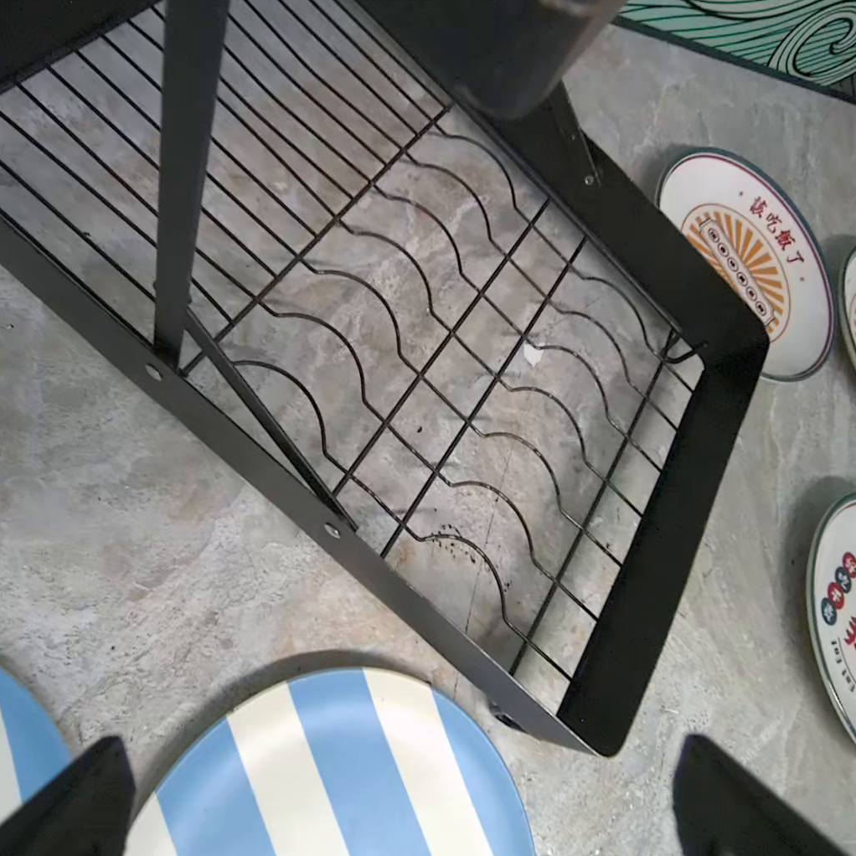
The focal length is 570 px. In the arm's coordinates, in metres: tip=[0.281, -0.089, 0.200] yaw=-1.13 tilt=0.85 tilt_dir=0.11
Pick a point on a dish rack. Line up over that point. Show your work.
Dish rack: pixel (383, 278)
Spot straight below the gripper: (255, 683)
Gap right in the picture ≈ 0.057 m
Gap up in the picture ≈ 0.208 m
Picture right, in the arm's axes = (cos(yaw), sin(yaw)) = (cos(-1.13), sin(-1.13)) = (0.427, -0.904)
Picture up, in the arm's axes = (-sin(yaw), cos(yaw)) = (0.904, 0.427)
Move = gap right · picture right + gap up · picture up = 0.057 · (0.427, -0.904) + 0.208 · (0.904, 0.427) = (0.212, 0.037) m
New position = tip + move = (0.281, -0.089) + (0.212, 0.037) = (0.493, -0.052) m
Length of the move = √(0.212² + 0.037²) = 0.215 m
Already lined up (within 0.02 m)? 0.215 ≥ 0.02, so no
